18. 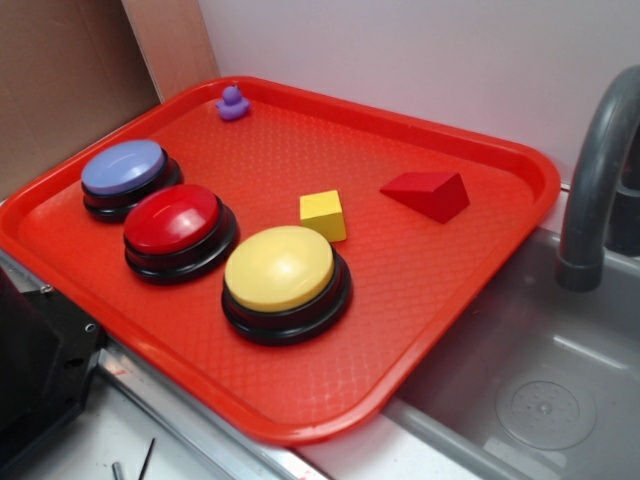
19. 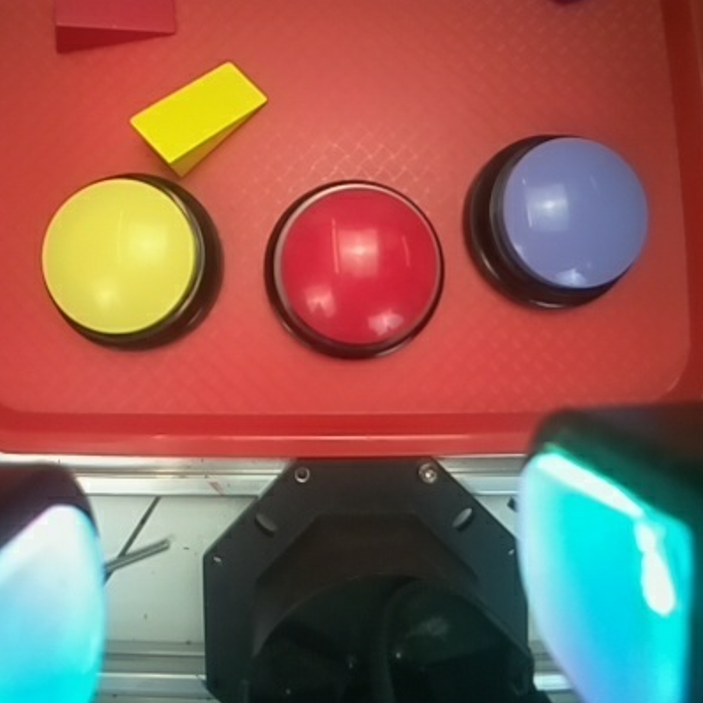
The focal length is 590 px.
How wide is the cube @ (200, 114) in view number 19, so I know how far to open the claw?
3.3 centimeters
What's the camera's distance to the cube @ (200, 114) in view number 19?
28.3 centimeters
